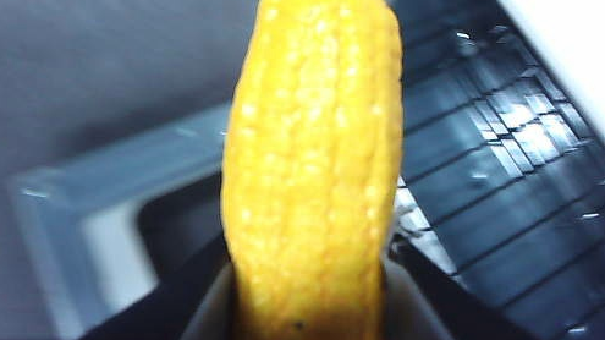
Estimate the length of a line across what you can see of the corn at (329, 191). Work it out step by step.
Physical size ≈ 3.3 cm
Opposite edges: (223, 186), (394, 195)
Size in pixels = sqrt((394 - 223)^2 + (195 - 186)^2) = 171 px
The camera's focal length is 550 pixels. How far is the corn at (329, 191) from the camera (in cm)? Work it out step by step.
Depth = focal length * physical size / size in pixels = 550 * 3.3 / 171 = 10.6 cm
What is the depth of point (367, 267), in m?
0.10
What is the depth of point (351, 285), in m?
0.10
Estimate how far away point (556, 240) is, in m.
0.35
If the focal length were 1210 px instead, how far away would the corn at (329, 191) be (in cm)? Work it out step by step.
Depth = focal length * physical size / size in pixels = 1210 * 3.3 / 171 = 23.4 cm
